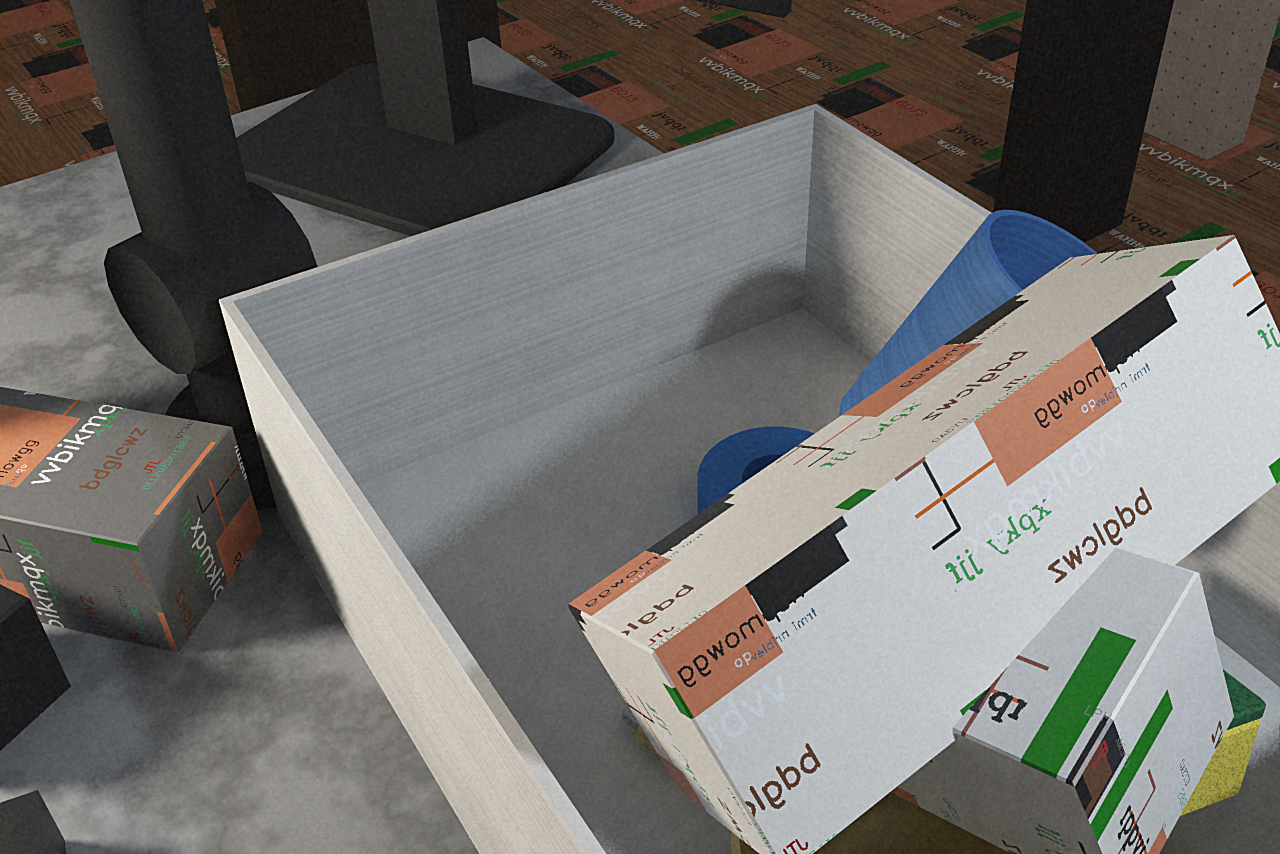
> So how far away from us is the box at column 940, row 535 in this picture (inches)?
~13.7 inches
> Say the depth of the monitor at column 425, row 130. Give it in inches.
~34.3 inches
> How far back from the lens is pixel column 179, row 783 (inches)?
~20.0 inches
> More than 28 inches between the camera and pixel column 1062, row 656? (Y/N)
N
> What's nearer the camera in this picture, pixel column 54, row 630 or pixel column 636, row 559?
pixel column 636, row 559
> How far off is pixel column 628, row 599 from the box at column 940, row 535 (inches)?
~3.4 inches
